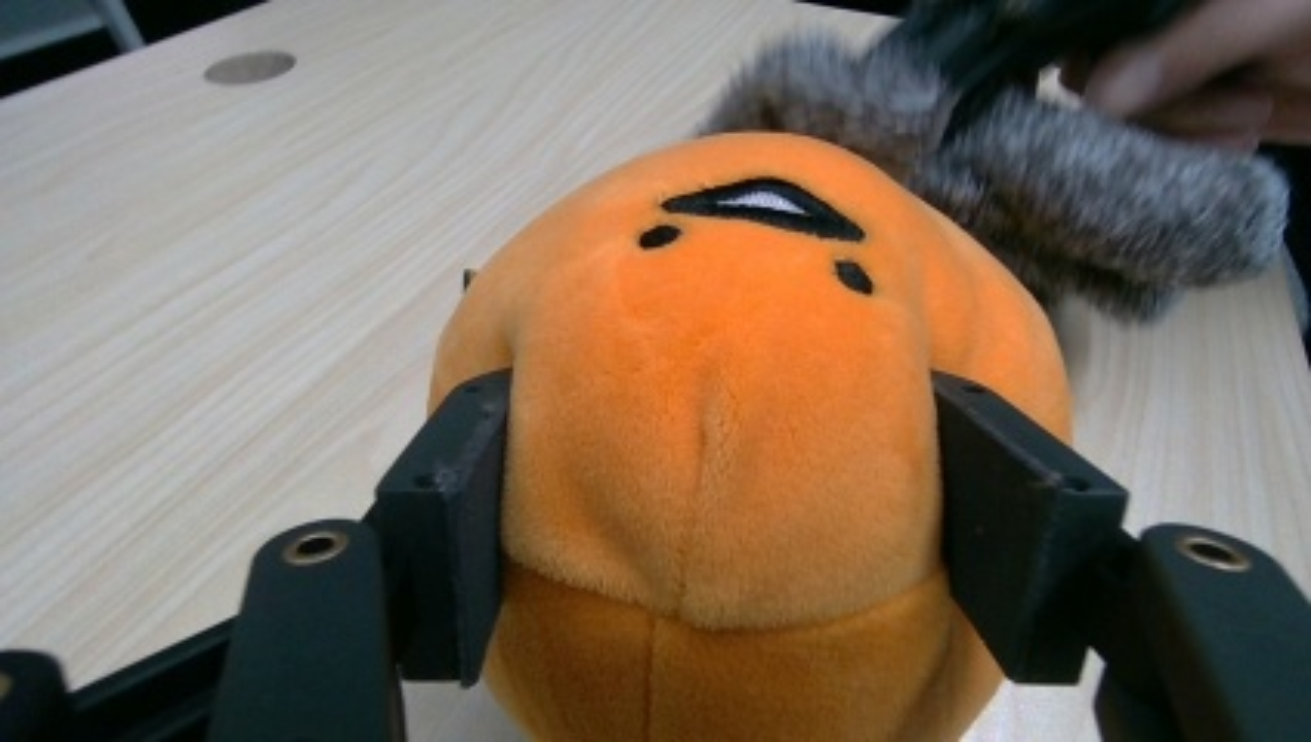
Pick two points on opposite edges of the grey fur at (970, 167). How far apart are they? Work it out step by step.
True size ≈ 12.9 cm
Opposite edges: (730, 84), (1262, 268)
Size in the image = √((1262 − 730)² + (268 − 84)²) = 563 px
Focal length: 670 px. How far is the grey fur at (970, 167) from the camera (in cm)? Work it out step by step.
Distance from the camera = focal length × true size / size in the image = 670 × 12.9 / 563 = 15.4 cm
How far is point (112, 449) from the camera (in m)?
0.20
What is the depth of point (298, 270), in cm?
25.7
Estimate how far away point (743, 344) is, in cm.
7.8
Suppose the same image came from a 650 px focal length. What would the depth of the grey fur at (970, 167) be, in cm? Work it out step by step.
Distance from the camera = focal length × true size / size in the image = 650 × 12.9 / 563 = 14.9 cm
